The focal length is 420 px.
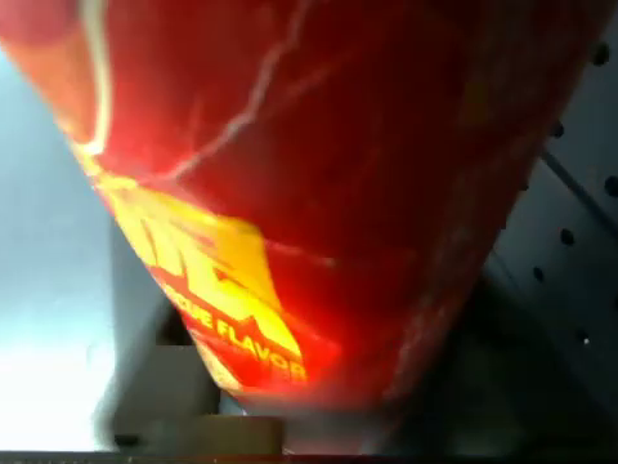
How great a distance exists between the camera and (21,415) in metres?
0.180

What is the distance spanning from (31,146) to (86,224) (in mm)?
88

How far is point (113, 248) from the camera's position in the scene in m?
0.226

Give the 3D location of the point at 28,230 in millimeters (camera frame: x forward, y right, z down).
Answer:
(236, -158, -1)

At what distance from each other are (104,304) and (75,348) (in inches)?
0.93

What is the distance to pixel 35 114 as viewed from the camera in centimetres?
29.4

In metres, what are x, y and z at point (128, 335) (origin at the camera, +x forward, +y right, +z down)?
(0.198, -0.085, 0.048)

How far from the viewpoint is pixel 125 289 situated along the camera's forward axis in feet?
0.695

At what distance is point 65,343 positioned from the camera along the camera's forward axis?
0.648 feet

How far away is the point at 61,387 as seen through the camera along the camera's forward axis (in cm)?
18.6

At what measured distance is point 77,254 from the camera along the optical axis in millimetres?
225

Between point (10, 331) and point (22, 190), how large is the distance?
9.5cm

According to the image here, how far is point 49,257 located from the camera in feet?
0.739

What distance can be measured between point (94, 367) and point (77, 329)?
0.075 feet

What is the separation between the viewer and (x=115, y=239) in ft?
0.752

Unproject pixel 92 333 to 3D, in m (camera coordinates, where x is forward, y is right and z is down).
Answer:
(0.200, -0.103, 0.048)
